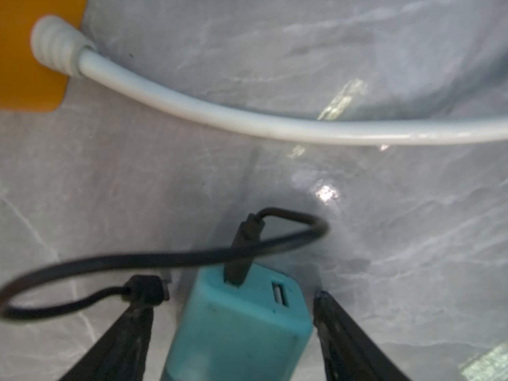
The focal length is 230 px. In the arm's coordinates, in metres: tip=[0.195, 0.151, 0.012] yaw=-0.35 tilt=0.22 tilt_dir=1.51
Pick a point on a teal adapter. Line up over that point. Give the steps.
Teal adapter: pixel (244, 329)
Where the gripper would land: (235, 305)
Error right in the image ≈ 0.004 m
Error up in the image ≈ 0.012 m, ignoring height (the point only appears below the landing spot because of the viewpoint)
Image right, in the arm's axes = (cos(yaw), sin(yaw)) = (cos(-0.35), sin(-0.35)) = (0.939, -0.343)
Image up, in the arm's axes = (-sin(yaw), cos(yaw)) = (0.343, 0.939)
Move = error right × image right + error up × image up = 0.004 × (0.939, -0.343) + 0.012 × (0.343, 0.939) = (0.008, 0.010) m
Target = tip + move = (0.195, 0.151) + (0.008, 0.010) = (0.203, 0.161) m
Length of the move = √(0.008² + 0.010²) = 0.013 m
Lined up before moving (within 0.02 m)? 0.013 < 0.02, so yes
